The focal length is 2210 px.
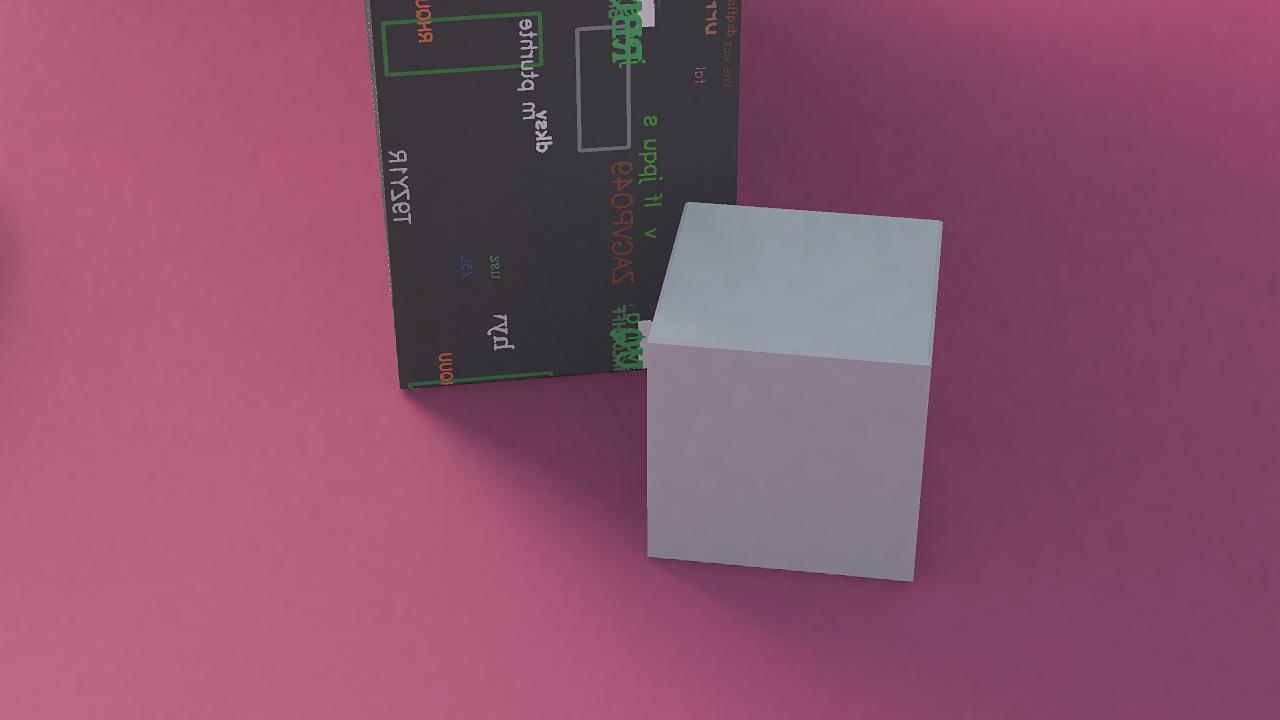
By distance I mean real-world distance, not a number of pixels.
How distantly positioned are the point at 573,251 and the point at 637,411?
0.03 meters

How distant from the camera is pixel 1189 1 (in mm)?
453

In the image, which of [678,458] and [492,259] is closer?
[678,458]

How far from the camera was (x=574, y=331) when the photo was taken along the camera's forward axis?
33.5 cm

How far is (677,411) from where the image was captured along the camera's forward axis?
289 millimetres

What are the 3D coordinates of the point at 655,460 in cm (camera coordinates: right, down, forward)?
(0.2, 1.3, 29.4)

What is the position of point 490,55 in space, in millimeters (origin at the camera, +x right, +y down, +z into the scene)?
(-21, -42, 308)

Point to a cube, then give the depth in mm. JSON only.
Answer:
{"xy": [791, 390], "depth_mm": 284}

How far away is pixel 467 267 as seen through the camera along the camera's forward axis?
0.33 m

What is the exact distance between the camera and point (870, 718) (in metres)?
0.28

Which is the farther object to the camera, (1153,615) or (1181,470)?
(1181,470)

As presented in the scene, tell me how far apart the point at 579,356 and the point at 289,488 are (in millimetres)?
50

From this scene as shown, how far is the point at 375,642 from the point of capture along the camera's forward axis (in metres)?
0.29

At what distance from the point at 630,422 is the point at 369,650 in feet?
0.20

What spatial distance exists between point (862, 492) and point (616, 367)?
61 millimetres

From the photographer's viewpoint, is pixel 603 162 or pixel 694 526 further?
pixel 603 162

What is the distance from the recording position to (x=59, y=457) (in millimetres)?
323

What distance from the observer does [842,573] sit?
29.9 centimetres
